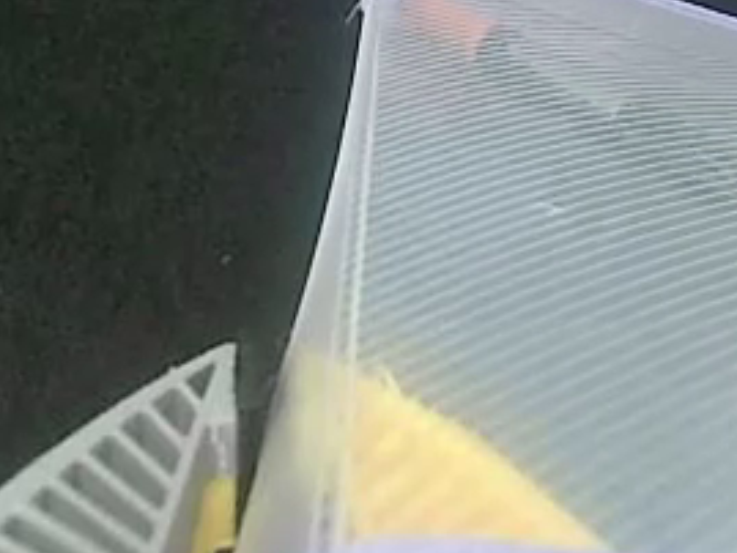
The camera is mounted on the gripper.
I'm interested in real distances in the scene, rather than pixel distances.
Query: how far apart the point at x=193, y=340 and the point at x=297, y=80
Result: approximately 5.7 centimeters
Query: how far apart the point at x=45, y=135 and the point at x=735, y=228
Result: approximately 13.4 centimeters
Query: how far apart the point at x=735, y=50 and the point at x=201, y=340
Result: approximately 12.6 centimeters
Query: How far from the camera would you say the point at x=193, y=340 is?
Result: approximately 25.4 centimeters
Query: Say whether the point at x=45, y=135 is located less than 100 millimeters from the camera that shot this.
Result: no
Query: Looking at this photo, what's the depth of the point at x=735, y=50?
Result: approximately 25.8 centimeters
